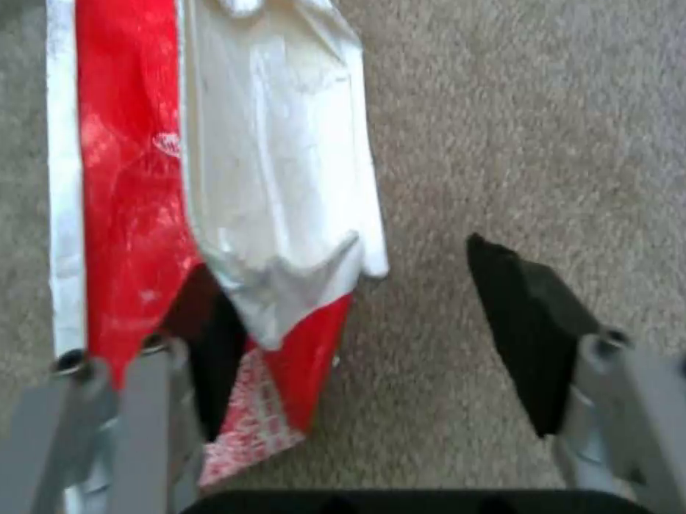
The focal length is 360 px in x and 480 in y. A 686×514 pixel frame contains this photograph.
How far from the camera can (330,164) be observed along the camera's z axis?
0.129 m

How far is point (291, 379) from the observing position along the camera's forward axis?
0.121m

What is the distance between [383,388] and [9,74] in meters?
0.159

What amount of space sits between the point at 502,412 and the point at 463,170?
7.2 cm

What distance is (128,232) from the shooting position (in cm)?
11.8

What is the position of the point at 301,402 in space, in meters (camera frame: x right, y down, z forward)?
(-0.014, 0.037, 0.122)

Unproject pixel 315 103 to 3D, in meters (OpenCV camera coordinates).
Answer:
(-0.010, -0.042, 0.129)

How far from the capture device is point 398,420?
13.0 cm

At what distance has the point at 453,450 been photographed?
13.0 cm

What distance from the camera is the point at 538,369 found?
92 millimetres

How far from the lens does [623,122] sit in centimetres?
16.0

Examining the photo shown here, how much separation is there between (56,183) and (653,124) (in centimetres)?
24.2

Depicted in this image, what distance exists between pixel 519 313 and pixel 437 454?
54 millimetres

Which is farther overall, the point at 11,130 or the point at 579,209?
the point at 579,209

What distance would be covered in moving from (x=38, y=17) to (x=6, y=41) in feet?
0.040

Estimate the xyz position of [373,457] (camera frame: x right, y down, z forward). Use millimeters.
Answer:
(11, 54, 127)

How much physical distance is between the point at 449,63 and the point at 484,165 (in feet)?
0.119

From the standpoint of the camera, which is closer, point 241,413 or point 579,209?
point 241,413

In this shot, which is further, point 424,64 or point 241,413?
point 424,64

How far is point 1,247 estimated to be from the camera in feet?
0.393

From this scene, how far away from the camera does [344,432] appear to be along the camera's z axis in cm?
12.7
